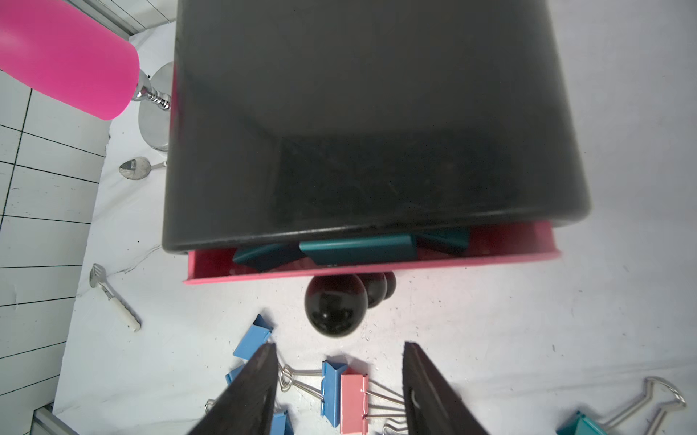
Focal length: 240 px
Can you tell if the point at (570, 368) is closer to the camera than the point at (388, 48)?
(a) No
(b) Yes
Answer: a
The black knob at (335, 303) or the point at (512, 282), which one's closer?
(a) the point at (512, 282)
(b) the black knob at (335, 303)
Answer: b
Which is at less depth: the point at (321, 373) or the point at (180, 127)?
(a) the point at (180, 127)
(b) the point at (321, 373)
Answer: a
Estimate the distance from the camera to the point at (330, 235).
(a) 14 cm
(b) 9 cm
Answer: b
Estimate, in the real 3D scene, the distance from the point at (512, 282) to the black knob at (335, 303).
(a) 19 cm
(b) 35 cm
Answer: a
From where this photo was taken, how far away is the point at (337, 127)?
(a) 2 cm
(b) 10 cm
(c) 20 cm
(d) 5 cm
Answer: b
